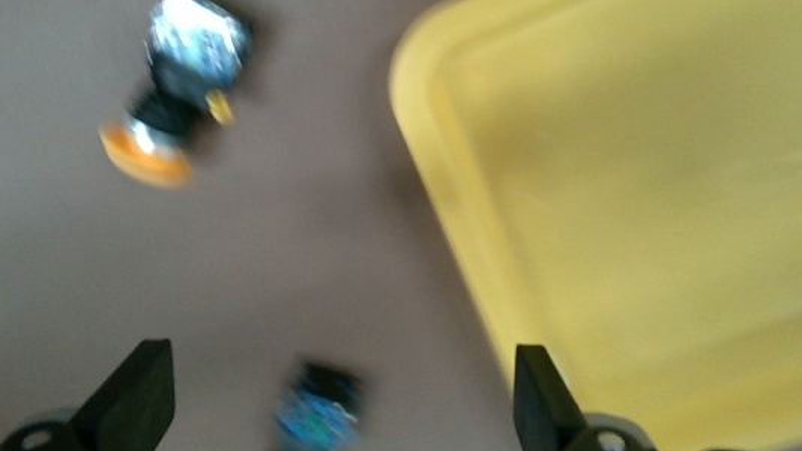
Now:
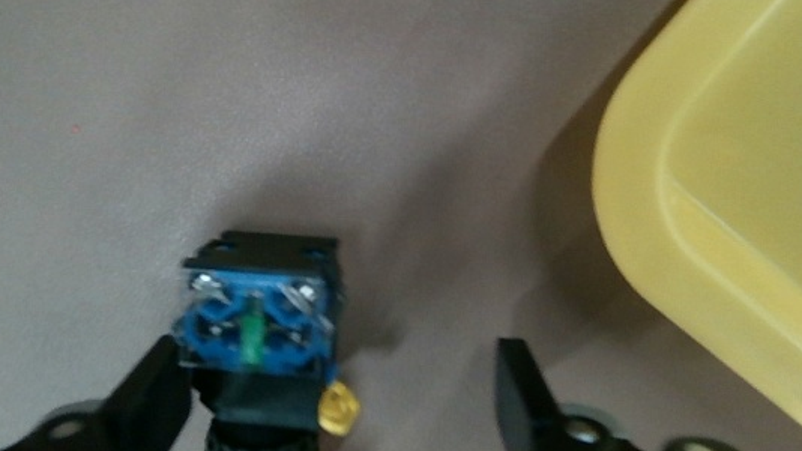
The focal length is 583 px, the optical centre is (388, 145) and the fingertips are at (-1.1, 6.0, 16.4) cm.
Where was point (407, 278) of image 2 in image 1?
[286, 71]
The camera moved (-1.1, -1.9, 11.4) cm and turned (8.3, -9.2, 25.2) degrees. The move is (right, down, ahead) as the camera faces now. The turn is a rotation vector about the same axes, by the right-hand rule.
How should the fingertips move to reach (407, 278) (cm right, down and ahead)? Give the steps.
In image 1: (286, 71)
Lens distortion: small
Corrected for the turn = (286, 71) rotated by (-8.3, 9.2, -25.2) degrees = (375, 183)
Parallax in y = 183 - 278 = -95 px
Pixels from centre = 183 - 145 = 38 px
Depth = (focal length * move down - pixels from centre * move ahead) / parallax = (583 * (-1.9) - 38 * 11.4) / (-95) = (-1107.7 - 433.2) / (-95) = -1540.9 / (-95) = 16.2 cm
Right of the camera = (x - centre x) * depth / focal length = (407 - 388) * 16.2 / 583 = 0.5 cm
Down from the camera = (y - centre y) * depth / focal length = (278 - 145) * 16.2 / 583 = 3.7 cm
Offset = (right, down, depth) - fingertips = (0.5, 3.7, 16.2) - (-1.1, 6.0, 16.4) = (1.6, -2.3, -0.2) cm
Would closing now pinch that exact spot? no
